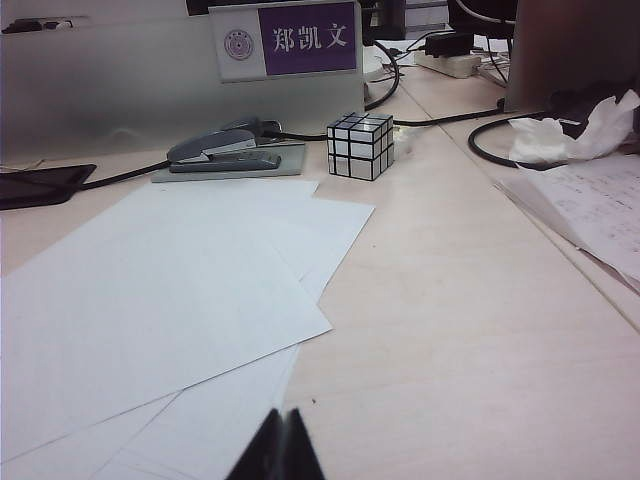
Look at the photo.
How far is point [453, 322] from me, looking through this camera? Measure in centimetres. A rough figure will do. It's about 31 centimetres away.
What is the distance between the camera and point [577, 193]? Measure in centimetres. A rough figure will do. It's roughly 43 centimetres from the lens.
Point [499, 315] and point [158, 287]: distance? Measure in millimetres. Around 260 millimetres, point to point.
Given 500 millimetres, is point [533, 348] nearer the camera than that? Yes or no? Yes.
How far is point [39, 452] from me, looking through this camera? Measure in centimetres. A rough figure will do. Approximately 25 centimetres.
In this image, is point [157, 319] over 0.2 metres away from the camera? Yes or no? Yes.
